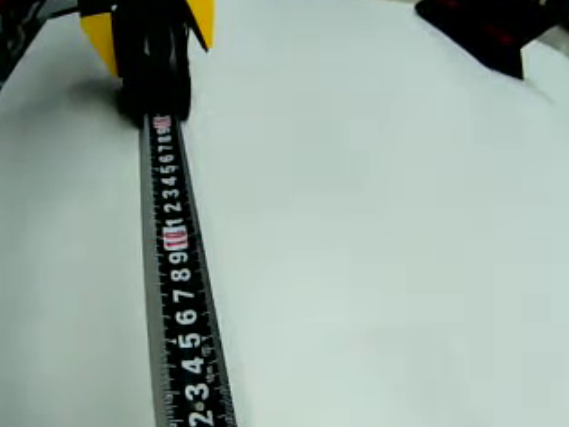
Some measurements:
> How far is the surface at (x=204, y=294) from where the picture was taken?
about 14.8 centimeters
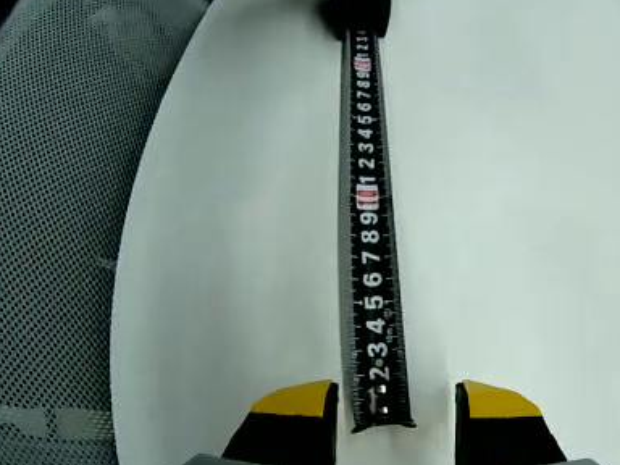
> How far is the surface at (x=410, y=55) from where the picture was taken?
about 20.6 centimeters
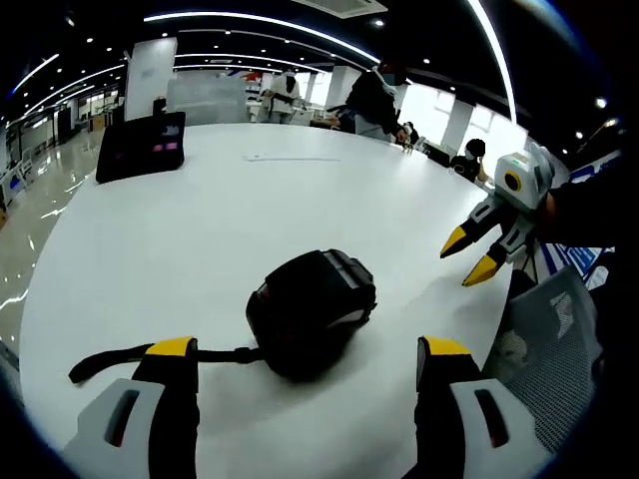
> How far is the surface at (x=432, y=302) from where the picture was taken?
about 23.5 centimeters
